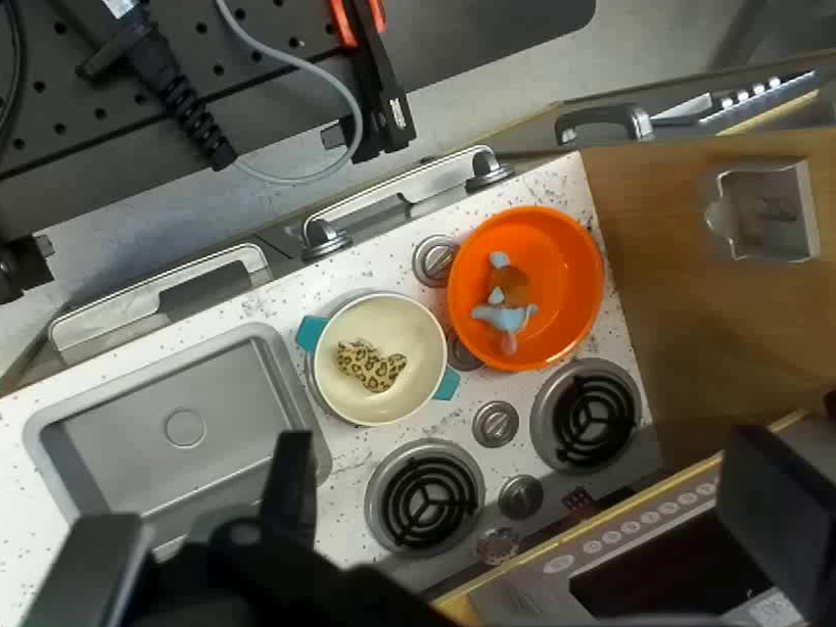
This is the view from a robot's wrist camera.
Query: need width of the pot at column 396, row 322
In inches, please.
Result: Just about 5.2 inches.
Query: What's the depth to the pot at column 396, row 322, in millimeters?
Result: 731 millimeters.
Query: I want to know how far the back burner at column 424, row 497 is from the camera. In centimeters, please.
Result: Looks like 82.2 centimeters.
